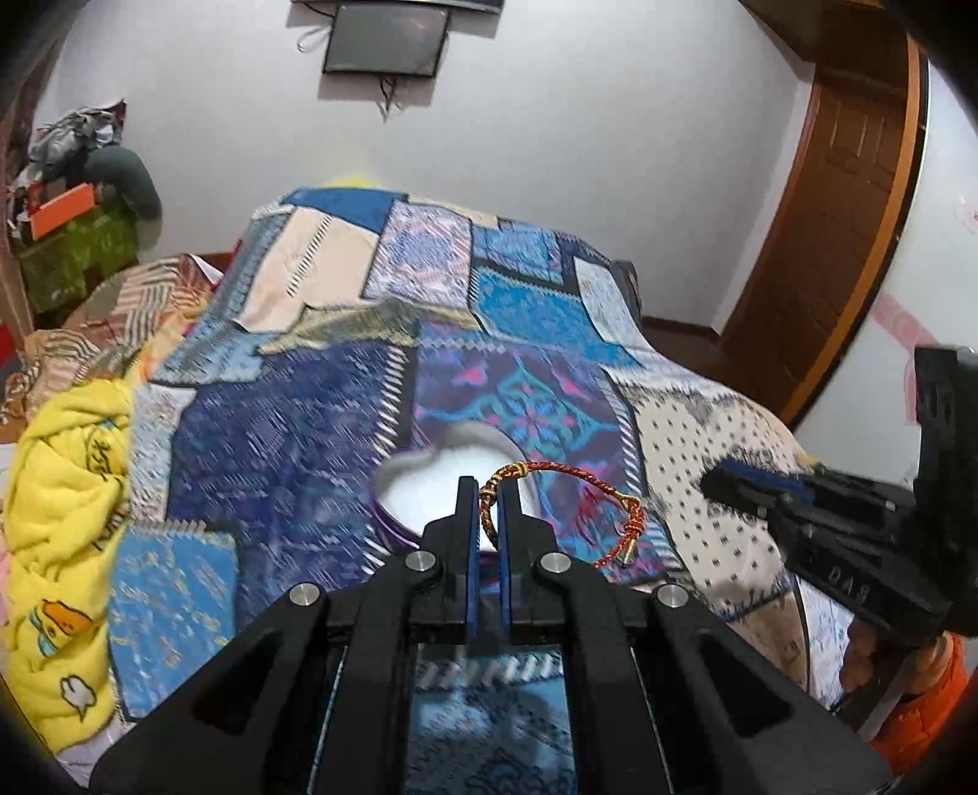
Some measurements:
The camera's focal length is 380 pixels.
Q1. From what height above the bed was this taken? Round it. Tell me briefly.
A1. The lens's height over the bed is 21 cm.

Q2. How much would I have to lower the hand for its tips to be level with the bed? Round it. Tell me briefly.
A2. The fingertips are 10 cm off the bed.

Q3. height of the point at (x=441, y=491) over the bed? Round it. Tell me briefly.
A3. Measured up from the bed, the point at (x=441, y=491) is at 2 cm.

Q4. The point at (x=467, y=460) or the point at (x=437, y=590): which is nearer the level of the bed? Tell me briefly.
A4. Of the point at (x=467, y=460) and the point at (x=437, y=590), the point at (x=467, y=460) is lower.

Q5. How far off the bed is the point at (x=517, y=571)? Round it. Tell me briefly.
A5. Relative to the bed, the height of the point at (x=517, y=571) is 13 cm.

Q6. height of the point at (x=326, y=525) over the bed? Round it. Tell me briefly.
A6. The point at (x=326, y=525) is 0 cm above the bed.

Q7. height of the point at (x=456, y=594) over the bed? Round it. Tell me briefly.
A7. Measured up from the bed, the point at (x=456, y=594) is at 13 cm.

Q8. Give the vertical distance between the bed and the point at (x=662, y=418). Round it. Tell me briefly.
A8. The point at (x=662, y=418) is 0 cm above the bed.

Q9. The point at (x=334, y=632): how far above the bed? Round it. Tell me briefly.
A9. Relative to the bed, the height of the point at (x=334, y=632) is 12 cm.

